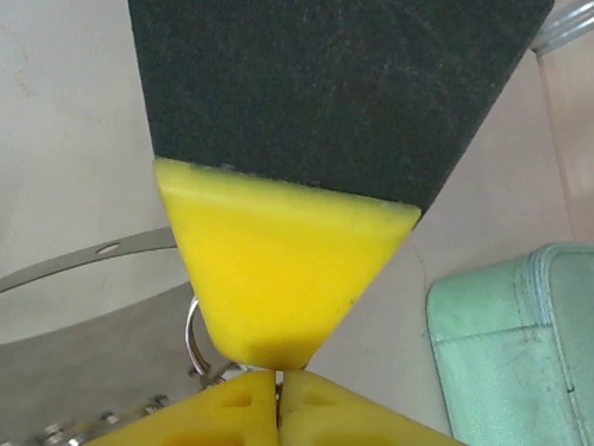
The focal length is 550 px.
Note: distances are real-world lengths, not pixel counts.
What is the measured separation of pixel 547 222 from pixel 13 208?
0.550m

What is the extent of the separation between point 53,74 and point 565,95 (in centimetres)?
70.6

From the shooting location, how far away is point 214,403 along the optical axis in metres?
0.079

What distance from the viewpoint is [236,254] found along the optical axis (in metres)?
0.074

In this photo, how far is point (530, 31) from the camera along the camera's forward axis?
0.224 feet

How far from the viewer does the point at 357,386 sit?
0.336 metres

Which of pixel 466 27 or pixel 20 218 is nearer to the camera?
pixel 466 27

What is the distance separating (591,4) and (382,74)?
2.692ft

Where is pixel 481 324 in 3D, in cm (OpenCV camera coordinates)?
(12.1, 6.6, 36.9)

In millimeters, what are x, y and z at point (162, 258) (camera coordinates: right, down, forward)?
(-67, 18, 271)

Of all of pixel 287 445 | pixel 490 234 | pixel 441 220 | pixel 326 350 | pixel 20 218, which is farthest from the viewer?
pixel 490 234

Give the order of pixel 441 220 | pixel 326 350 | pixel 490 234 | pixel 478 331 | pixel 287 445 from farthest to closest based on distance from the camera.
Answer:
1. pixel 490 234
2. pixel 441 220
3. pixel 478 331
4. pixel 326 350
5. pixel 287 445

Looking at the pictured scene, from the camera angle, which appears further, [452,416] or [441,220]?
[441,220]

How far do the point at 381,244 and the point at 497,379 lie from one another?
12.79 inches

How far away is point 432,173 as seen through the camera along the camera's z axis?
69 millimetres

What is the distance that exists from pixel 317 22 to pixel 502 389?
13.34 inches

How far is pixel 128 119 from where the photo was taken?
0.282 meters

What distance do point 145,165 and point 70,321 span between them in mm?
89

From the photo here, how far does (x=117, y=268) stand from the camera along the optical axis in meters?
0.253

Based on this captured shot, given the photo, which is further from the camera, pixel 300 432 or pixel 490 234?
pixel 490 234

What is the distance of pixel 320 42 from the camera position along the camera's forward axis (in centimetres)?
6.8

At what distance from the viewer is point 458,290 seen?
393 mm

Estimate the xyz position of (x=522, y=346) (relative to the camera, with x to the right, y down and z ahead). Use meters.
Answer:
(0.139, 0.076, 0.348)
